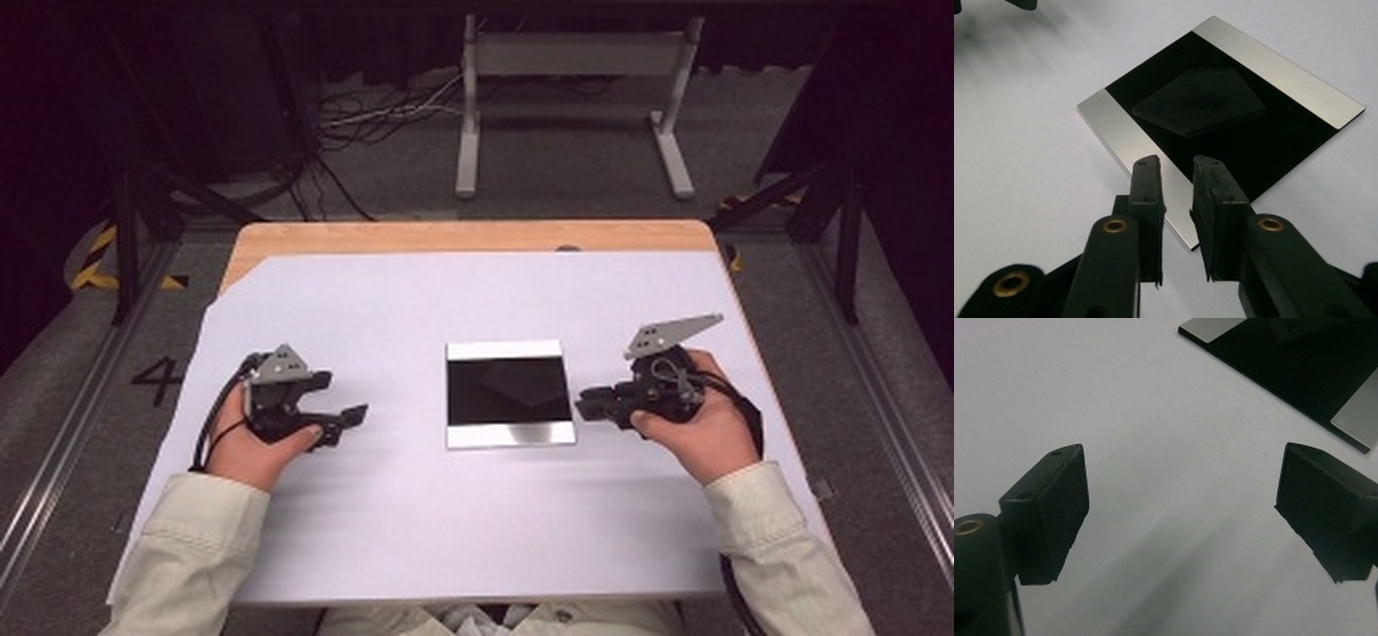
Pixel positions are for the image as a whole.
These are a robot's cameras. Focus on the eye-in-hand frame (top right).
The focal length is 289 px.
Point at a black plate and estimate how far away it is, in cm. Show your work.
Location: (1223, 115)
Edge pixels: (1142, 119), (1249, 86)
Size in the image = √((1249 − 1142)² + (119 − 86)²) = 112 px
True size ≈ 9.0 cm
Distance = focal length × true size ÷ size in the image = 289 × 9.0 ÷ 112 = 23.2 cm
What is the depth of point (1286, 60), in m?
0.241
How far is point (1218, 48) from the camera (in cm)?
25.9
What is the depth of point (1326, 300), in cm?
4.8
